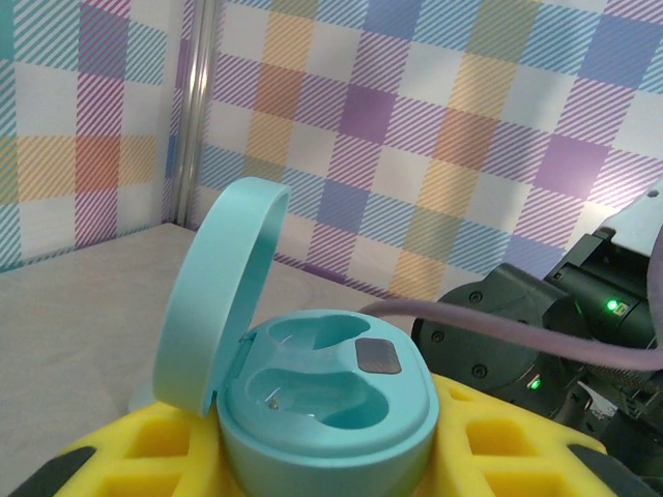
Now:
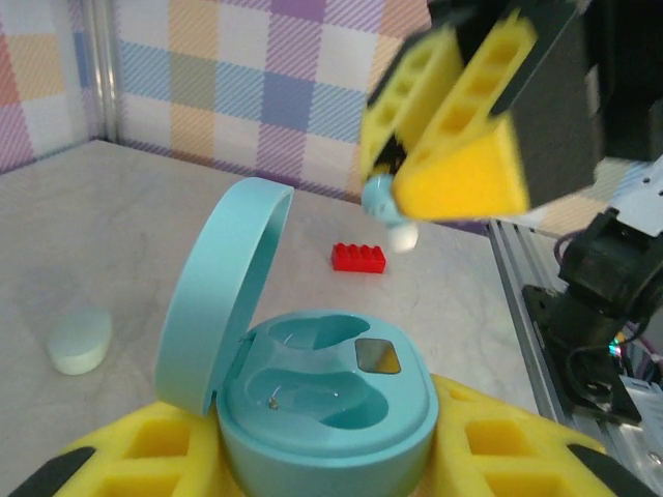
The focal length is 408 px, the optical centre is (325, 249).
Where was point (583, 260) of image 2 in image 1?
moved
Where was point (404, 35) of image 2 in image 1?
[454, 160]
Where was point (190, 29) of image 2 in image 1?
[266, 140]
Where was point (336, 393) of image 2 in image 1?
moved
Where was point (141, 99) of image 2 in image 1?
[212, 192]
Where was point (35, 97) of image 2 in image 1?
[129, 184]
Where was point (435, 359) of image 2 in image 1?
hidden
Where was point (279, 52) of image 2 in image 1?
[341, 164]
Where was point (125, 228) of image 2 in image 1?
hidden
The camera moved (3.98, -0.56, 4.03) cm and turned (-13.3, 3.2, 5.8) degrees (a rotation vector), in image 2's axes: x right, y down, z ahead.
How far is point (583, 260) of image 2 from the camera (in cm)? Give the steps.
Same point in image 1: it moved, so can't triangulate
Depth by eye ≈ 38.2 cm
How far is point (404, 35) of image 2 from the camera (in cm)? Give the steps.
Same point in image 1: (454, 160)
Lens distortion: small
Corrected for the turn = (454, 160) rotated by (13.3, -3.2, -5.8) degrees = (424, 43)
Parallax in x = 424 - 404 = 20 px
Pixels from centre = 424 - 325 = 99 px
Depth = (focal length · move right - pixels from centre · move ahead) / parallax = (408 · 3.98 - 99 · 4.03) / 20 = (1623.84 - 398.97) / 20 = 1224.87 / 20 = 61.2 cm
